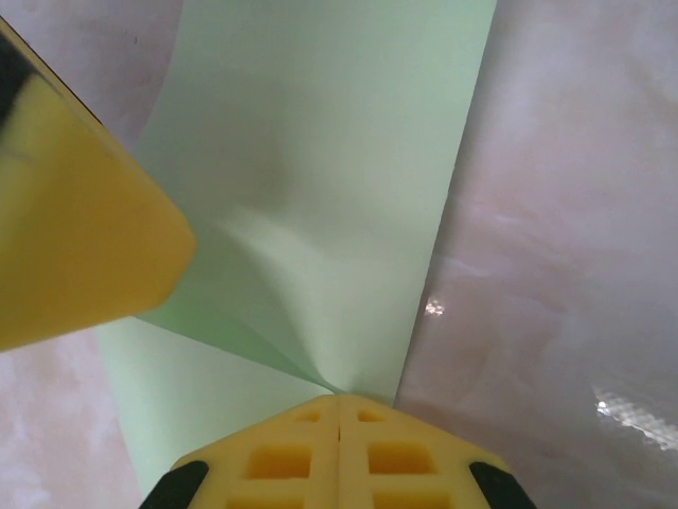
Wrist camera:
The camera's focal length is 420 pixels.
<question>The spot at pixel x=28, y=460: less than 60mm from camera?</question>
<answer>no</answer>
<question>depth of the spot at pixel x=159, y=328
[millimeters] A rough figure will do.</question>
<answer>118mm</answer>
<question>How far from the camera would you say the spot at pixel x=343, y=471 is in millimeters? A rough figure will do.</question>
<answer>60mm</answer>
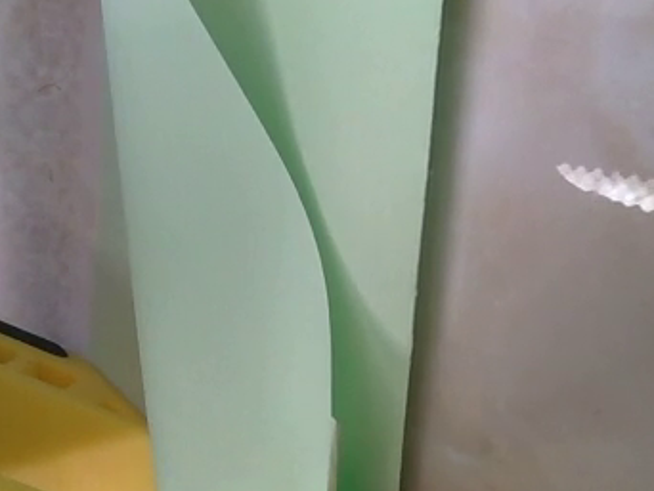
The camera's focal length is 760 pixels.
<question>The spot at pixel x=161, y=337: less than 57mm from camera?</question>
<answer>no</answer>
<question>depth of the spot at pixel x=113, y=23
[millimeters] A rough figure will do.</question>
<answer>132mm</answer>
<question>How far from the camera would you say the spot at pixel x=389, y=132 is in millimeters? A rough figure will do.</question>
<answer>94mm</answer>
